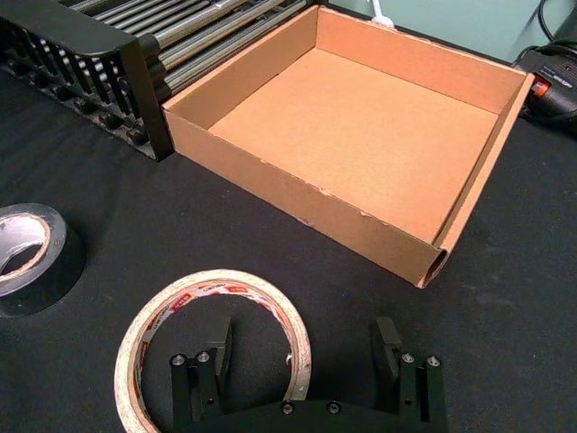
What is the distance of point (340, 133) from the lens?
0.282 m

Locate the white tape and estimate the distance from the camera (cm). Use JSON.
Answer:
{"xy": [210, 287], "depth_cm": 19.8}

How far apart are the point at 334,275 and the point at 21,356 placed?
0.168m

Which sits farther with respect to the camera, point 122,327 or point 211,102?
point 211,102

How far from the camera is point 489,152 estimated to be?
0.219 metres

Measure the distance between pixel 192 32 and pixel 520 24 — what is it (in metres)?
0.310

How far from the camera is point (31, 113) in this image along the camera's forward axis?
0.293 metres

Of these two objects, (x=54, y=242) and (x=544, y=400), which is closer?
(x=544, y=400)

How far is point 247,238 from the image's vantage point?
0.222 metres

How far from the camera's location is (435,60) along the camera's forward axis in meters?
0.303

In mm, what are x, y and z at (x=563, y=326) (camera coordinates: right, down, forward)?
(148, 57, 191)

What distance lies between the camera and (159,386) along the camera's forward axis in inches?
6.67

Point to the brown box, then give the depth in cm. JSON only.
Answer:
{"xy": [270, 174], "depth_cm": 21.4}

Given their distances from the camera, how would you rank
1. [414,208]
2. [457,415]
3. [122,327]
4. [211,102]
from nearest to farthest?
[457,415]
[122,327]
[414,208]
[211,102]

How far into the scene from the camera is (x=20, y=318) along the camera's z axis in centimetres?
18.8

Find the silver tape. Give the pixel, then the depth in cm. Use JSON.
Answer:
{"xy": [64, 263], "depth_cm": 19.0}

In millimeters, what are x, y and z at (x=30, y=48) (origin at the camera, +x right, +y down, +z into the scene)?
(-215, -143, 290)

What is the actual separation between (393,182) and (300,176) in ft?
0.216

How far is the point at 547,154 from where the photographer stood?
0.273m

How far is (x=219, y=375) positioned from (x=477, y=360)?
12.9 centimetres
